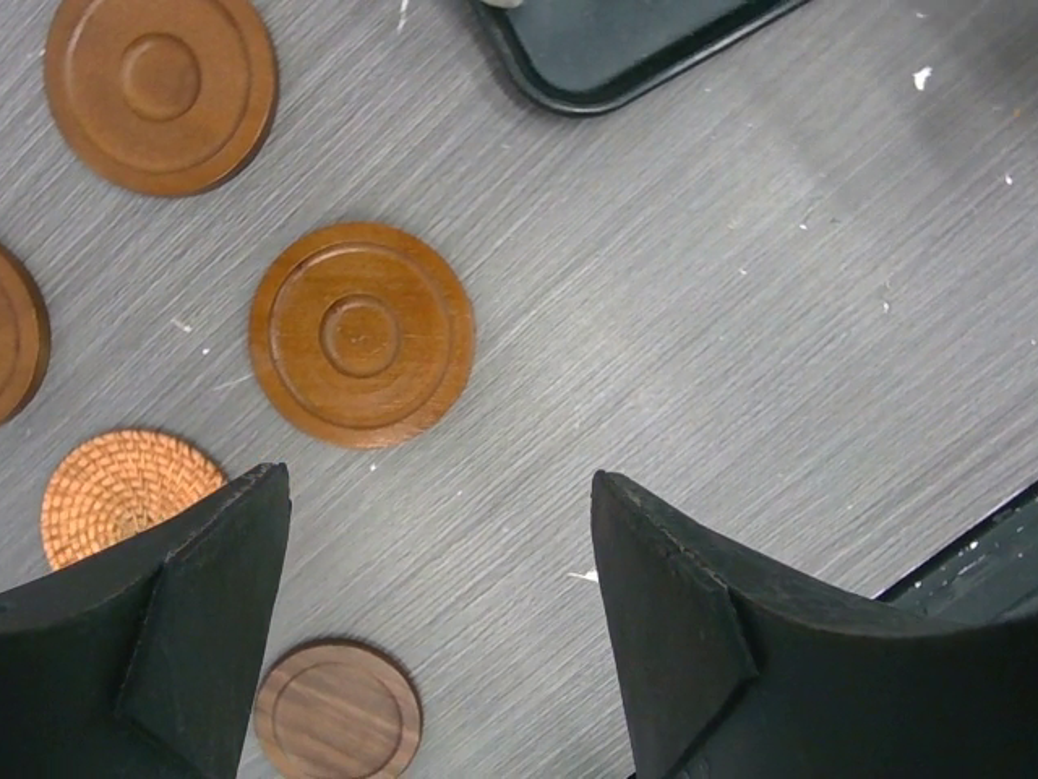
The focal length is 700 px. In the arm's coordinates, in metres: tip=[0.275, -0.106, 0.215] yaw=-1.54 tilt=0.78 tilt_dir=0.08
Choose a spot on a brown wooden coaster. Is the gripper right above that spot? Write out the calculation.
Brown wooden coaster: pixel (159, 65)
Where the gripper would land: (463, 392)
Offset right in the image ≈ -0.142 m
Offset up in the image ≈ 0.154 m
Image right, in the arm's axes = (cos(yaw), sin(yaw)) = (cos(-1.54), sin(-1.54)) = (0.031, -1.000)
Image up, in the arm's axes = (-sin(yaw), cos(yaw)) = (1.000, 0.031)
Move = offset right × image right + offset up × image up = -0.142 × (0.031, -1.000) + 0.154 × (1.000, 0.031) = (0.150, 0.147) m
Target = tip + move = (0.275, -0.106) + (0.150, 0.147) = (0.425, 0.041) m
Distance to move = √(0.150² + 0.147²) = 0.210 m
Lined up (within 0.02 m)? 0.210 ≥ 0.02, so no
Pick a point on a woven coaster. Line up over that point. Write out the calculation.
Woven coaster: pixel (132, 477)
Where the gripper would land: (463, 392)
Offset right in the image ≈ -0.170 m
Offset up in the image ≈ -0.045 m
Image right, in the arm's axes = (cos(yaw), sin(yaw)) = (cos(-1.54), sin(-1.54)) = (0.031, -1.000)
Image up, in the arm's axes = (-sin(yaw), cos(yaw)) = (1.000, 0.031)
Move = offset right × image right + offset up × image up = -0.170 × (0.031, -1.000) + (-0.045) × (1.000, 0.031) = (-0.050, 0.169) m
Target = tip + move = (0.275, -0.106) + (-0.050, 0.169) = (0.225, 0.063) m
Distance to move = √((-0.050)² + 0.169²) = 0.176 m
Already lined up (within 0.02 m)? 0.176 ≥ 0.02, so no
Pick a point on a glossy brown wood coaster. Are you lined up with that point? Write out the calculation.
Glossy brown wood coaster: pixel (360, 317)
Where the gripper would land: (463, 392)
Offset right in the image ≈ -0.050 m
Offset up in the image ≈ 0.037 m
Image right, in the arm's axes = (cos(yaw), sin(yaw)) = (cos(-1.54), sin(-1.54)) = (0.031, -1.000)
Image up, in the arm's axes = (-sin(yaw), cos(yaw)) = (1.000, 0.031)
Move = offset right × image right + offset up × image up = -0.050 × (0.031, -1.000) + 0.037 × (1.000, 0.031) = (0.035, 0.051) m
Target = tip + move = (0.275, -0.106) + (0.035, 0.051) = (0.310, -0.055) m
Distance to move = √(0.035² + 0.051²) = 0.062 m
Lined up (within 0.02 m)? 0.062 ≥ 0.02, so no
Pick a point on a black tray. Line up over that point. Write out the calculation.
Black tray: pixel (589, 49)
Where the gripper would land: (463, 392)
Offset right in the image ≈ 0.058 m
Offset up in the image ≈ 0.159 m
Image right, in the arm's axes = (cos(yaw), sin(yaw)) = (cos(-1.54), sin(-1.54)) = (0.031, -1.000)
Image up, in the arm's axes = (-sin(yaw), cos(yaw)) = (1.000, 0.031)
Move = offset right × image right + offset up × image up = 0.058 × (0.031, -1.000) + 0.159 × (1.000, 0.031) = (0.161, -0.053) m
Target = tip + move = (0.275, -0.106) + (0.161, -0.053) = (0.436, -0.159) m
Distance to move = √(0.161² + (-0.053)²) = 0.169 m
Already lined up (within 0.02 m)? 0.169 ≥ 0.02, so no
